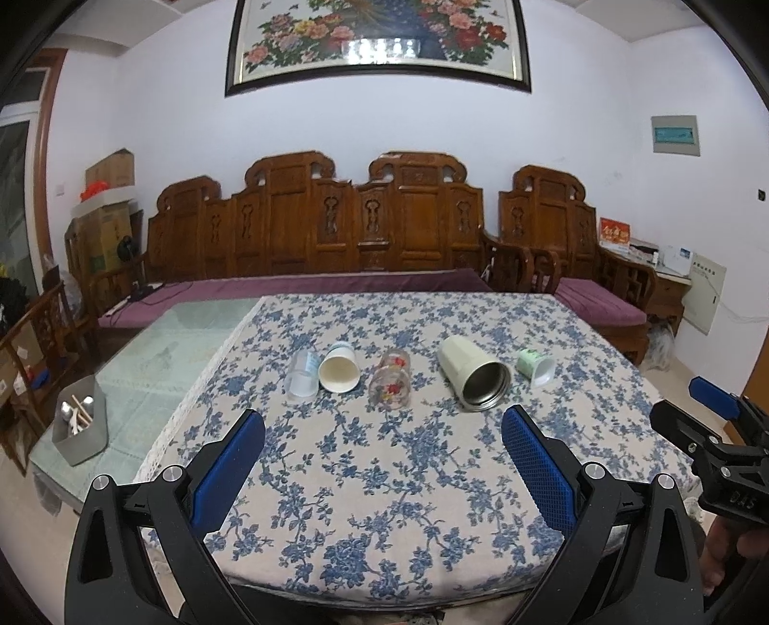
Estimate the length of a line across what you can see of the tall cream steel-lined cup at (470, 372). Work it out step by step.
True span: about 7.8 cm
Edges: (456, 394), (485, 352)
Span in pixels = sqrt((485 - 456)^2 + (394 - 352)^2) = 51 px
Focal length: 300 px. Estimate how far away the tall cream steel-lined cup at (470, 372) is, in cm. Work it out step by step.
Depth = focal length * true span / span in pixels = 300 * 7.8 / 51 = 45.9 cm
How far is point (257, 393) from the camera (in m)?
0.484
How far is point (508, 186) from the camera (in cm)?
144.9
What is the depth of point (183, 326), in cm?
73.9
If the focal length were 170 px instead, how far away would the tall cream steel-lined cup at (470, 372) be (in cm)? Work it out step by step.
Depth = focal length * true span / span in pixels = 170 * 7.8 / 51 = 26.0 cm
